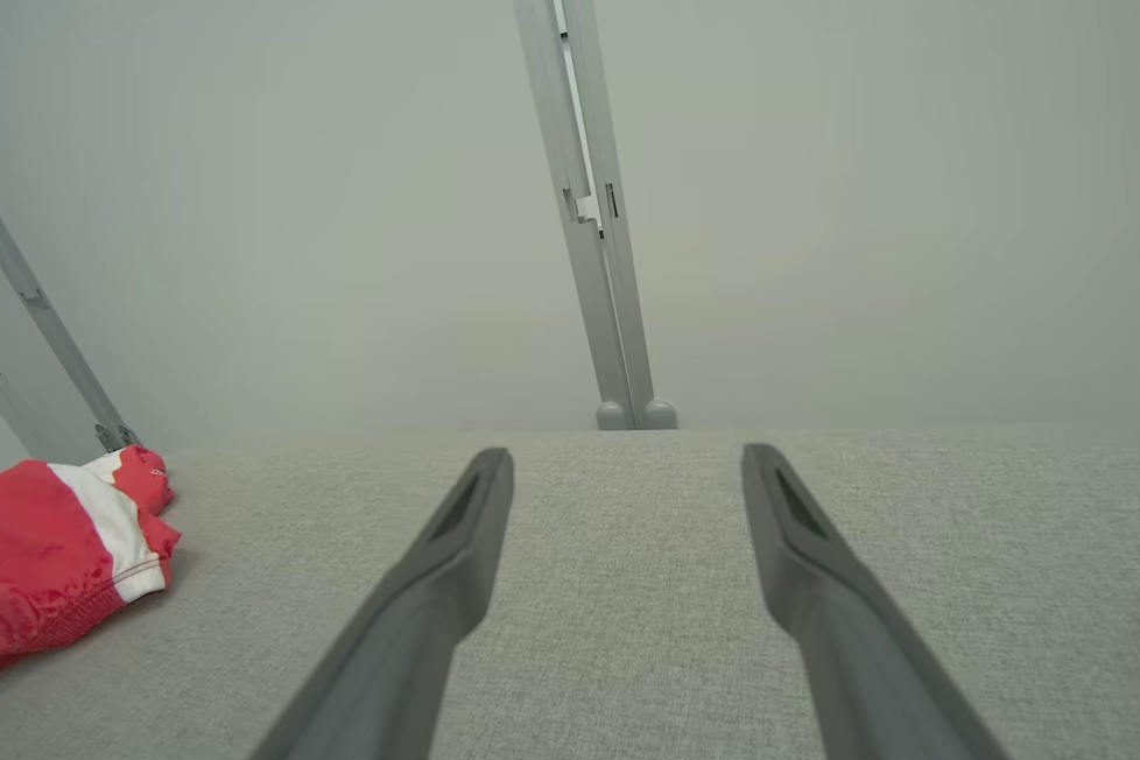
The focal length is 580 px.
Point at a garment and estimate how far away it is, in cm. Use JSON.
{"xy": [25, 560], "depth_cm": 30.8}
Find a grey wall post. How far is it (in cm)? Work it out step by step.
Pixel: (606, 293)
Opposite edges: (561, 221), (626, 208)
Apparent size = √((626 - 561)² + (221 - 208)²) = 66 px
True size ≈ 7.7 cm
Depth = focal length · true size / apparent size = 580 · 7.7 / 66 = 67.7 cm
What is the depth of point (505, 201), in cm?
66.3
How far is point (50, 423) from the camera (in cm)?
98.5
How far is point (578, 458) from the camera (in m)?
0.400
